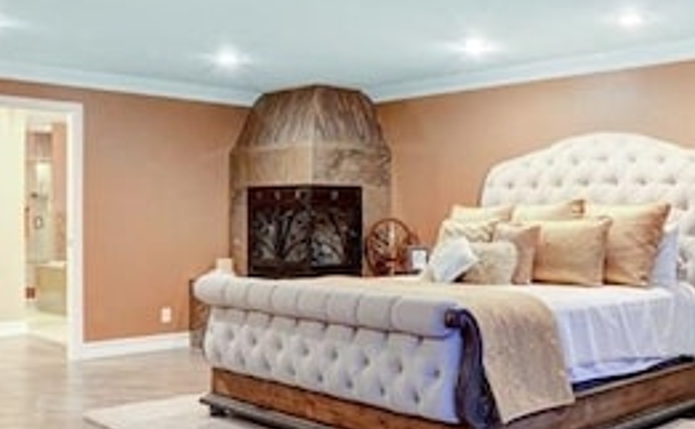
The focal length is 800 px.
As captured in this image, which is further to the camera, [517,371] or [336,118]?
[336,118]

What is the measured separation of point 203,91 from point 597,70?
3.75 m

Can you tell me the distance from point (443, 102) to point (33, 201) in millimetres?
6461

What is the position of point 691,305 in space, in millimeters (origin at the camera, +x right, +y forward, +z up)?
(2101, 4647, -554)

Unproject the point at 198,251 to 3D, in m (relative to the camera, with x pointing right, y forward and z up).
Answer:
(-1.35, 7.87, -0.34)

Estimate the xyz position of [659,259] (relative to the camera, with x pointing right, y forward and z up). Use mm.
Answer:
(1918, 4695, -279)

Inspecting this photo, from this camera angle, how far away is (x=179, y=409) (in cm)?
522

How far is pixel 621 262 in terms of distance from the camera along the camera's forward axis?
4.67m

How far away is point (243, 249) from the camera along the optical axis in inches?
312

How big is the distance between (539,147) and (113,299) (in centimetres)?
391

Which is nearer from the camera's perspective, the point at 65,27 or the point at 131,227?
the point at 65,27

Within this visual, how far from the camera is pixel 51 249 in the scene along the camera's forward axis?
1102 centimetres

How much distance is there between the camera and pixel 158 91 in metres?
7.54

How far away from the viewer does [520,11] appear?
15.1 ft

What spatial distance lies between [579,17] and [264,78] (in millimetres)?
3303

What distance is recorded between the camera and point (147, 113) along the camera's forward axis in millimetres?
7523

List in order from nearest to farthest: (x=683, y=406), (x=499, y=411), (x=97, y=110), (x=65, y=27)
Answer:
(x=499, y=411) < (x=683, y=406) < (x=65, y=27) < (x=97, y=110)

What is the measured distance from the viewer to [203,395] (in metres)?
5.53

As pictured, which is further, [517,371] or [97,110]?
[97,110]

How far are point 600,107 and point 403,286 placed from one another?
2.45m

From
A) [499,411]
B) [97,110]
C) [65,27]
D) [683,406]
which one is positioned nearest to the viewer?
[499,411]

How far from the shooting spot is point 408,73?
6.81 m

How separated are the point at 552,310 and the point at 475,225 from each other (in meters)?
1.40
